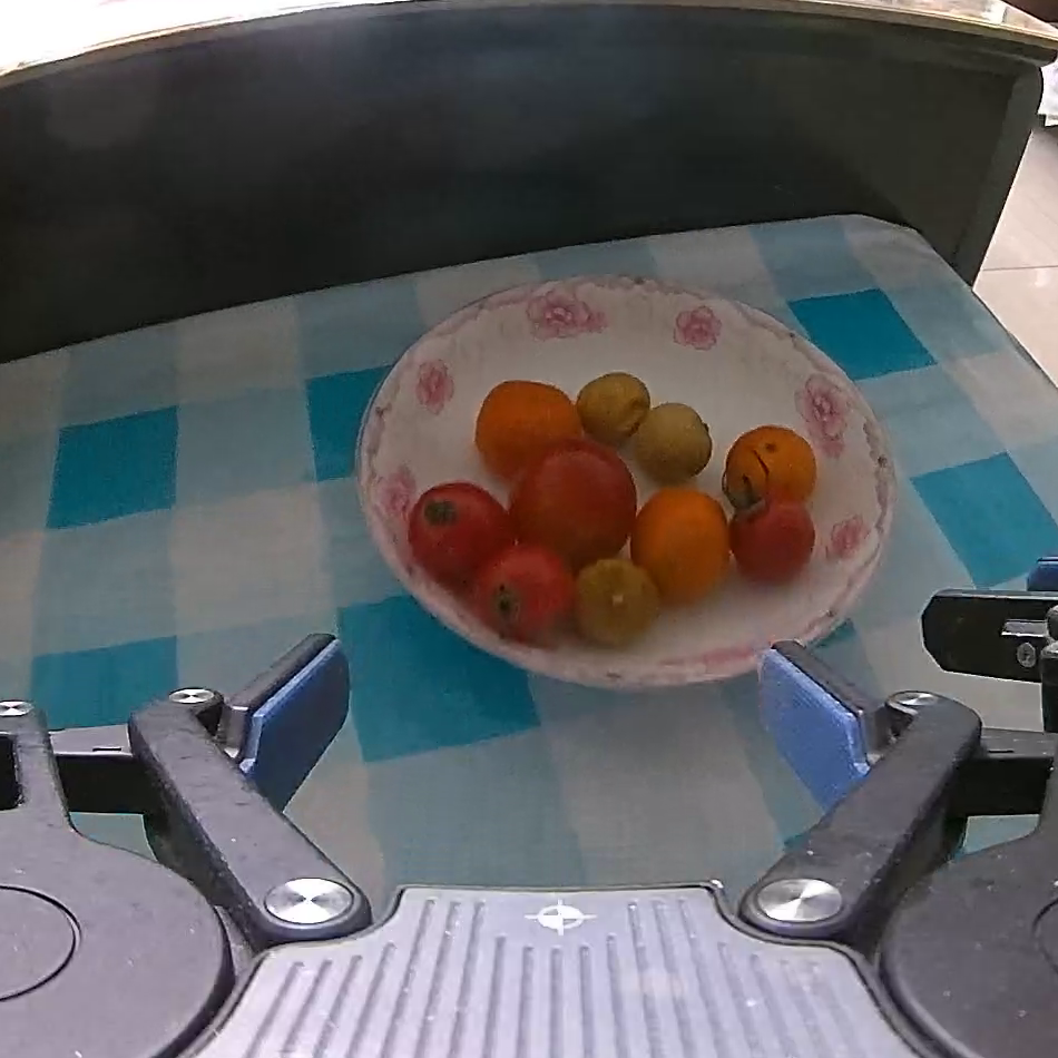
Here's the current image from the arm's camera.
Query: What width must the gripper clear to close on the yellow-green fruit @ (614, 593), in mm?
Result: ~25 mm
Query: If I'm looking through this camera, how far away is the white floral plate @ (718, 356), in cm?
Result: ~32.8 cm
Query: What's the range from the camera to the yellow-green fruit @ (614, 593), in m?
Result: ~0.239 m
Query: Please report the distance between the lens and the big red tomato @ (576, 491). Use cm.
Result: ~24.9 cm
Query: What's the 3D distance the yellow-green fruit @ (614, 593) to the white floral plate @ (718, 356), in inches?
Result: ~5.1 in
